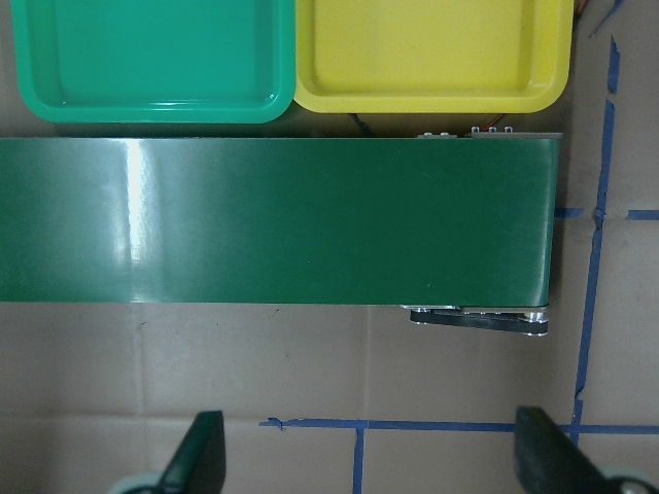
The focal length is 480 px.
Input: Give me the depth of the yellow tray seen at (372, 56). A rough figure will do.
Output: 46 centimeters
Input: wrist camera vertical offset from the gripper's centerline to the yellow tray
A rough figure will do.
Output: 22 centimeters up
Input: does the tool need to go right to center on the yellow tray
Return a boolean.
Output: true
